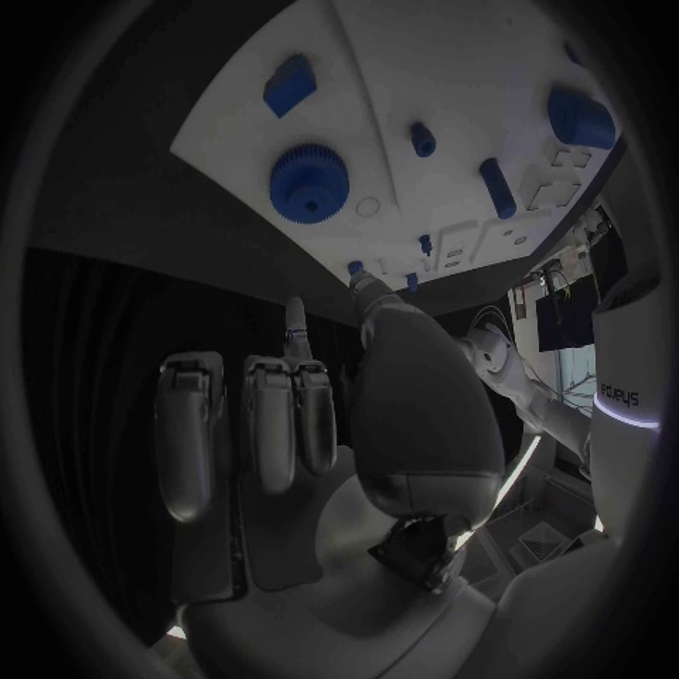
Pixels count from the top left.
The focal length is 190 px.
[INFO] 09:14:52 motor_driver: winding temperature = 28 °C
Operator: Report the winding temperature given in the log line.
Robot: The winding temperature is 28 °C.
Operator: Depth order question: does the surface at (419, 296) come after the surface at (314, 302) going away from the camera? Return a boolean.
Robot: true
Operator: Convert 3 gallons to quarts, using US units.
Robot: 12 quarts
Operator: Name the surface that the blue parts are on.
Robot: They are on a white board with shallow recesses and outlines.
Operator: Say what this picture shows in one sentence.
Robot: A robot's wrist camera looks past its grey hand at a white board with blue parts on it, including a gear.
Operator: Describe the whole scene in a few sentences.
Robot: A robotic hand with grey fingers is in the foreground, seen through a dark, round fisheye view. Beyond it is a white board holding several blue parts, including a gear and some peg-like pieces. Part of a robot's body and another arm are on the right, with dark curtain-like material on the left.
